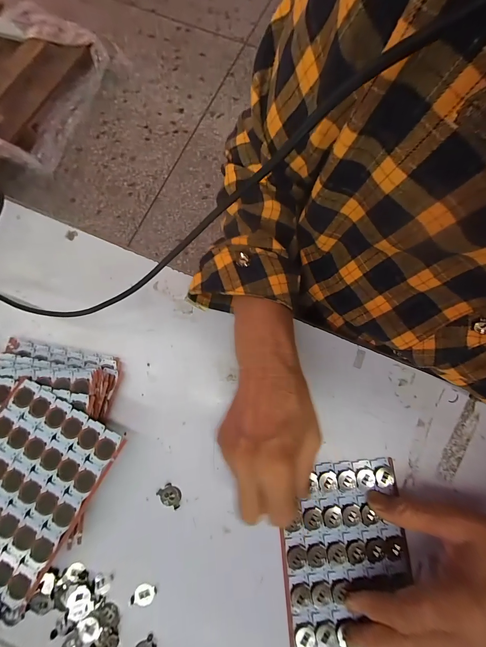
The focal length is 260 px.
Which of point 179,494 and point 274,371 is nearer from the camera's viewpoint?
point 274,371

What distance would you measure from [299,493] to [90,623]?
0.702ft

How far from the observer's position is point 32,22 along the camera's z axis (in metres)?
1.29

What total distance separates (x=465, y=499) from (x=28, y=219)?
21.37 inches

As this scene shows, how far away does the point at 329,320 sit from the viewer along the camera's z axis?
298 millimetres

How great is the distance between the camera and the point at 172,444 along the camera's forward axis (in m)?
0.26

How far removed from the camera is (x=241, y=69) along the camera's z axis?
1.36 meters

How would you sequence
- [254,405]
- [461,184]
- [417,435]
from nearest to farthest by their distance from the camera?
[461,184], [254,405], [417,435]

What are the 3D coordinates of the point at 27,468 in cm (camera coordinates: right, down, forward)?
(-18.9, 12.8, 23.2)

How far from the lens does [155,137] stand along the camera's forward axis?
1.29 meters

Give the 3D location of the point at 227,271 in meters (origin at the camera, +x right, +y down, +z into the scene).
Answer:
(-0.014, -0.046, 0.240)

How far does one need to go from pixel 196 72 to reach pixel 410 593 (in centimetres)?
191.8

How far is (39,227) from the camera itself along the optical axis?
0.31 m

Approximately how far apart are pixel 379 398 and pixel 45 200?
4.924 ft

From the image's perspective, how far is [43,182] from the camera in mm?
1230

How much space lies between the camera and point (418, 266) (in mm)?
198

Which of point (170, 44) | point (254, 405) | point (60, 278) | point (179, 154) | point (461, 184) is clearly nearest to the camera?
point (461, 184)

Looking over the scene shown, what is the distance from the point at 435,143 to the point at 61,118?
1705 mm

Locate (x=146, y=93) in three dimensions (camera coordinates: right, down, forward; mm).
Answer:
(-468, -1117, 1333)

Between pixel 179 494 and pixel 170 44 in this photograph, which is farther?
pixel 170 44

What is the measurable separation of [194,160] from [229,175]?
1163 millimetres

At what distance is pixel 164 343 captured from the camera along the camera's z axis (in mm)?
283

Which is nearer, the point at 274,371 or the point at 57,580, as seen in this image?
the point at 274,371
